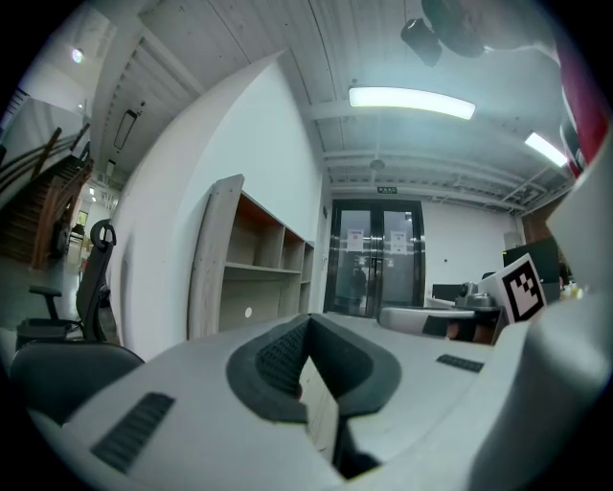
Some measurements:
real distance pixel (329, 175) to pixel (429, 236): 2.2 m
direct distance pixel (351, 256)–pixel (234, 286): 2.5 m
pixel (194, 280) depth value: 0.3 m
